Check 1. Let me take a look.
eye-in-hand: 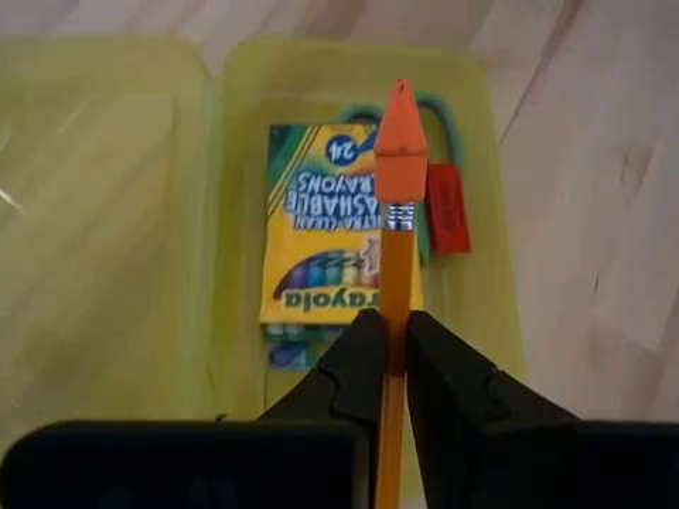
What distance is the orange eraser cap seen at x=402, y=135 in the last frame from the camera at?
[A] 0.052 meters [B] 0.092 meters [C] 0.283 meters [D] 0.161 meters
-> [B]
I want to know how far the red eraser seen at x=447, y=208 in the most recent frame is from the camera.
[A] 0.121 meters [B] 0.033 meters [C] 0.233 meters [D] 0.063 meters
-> [C]
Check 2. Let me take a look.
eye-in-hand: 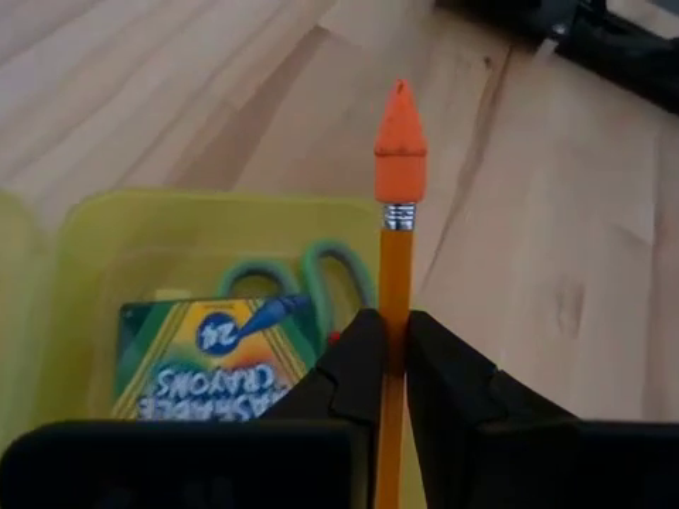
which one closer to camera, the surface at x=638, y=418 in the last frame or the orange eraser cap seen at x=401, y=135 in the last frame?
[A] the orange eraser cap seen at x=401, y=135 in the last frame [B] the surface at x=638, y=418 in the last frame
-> [A]
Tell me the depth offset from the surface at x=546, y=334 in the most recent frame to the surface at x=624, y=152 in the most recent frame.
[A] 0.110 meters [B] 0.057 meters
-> [A]
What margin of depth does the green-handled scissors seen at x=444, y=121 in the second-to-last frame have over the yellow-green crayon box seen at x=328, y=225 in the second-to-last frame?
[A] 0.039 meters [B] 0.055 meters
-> [B]
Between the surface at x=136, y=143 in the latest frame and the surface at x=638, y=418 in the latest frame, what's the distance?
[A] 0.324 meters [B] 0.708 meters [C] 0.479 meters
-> [A]
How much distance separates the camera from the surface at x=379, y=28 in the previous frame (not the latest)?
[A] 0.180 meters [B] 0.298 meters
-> [B]
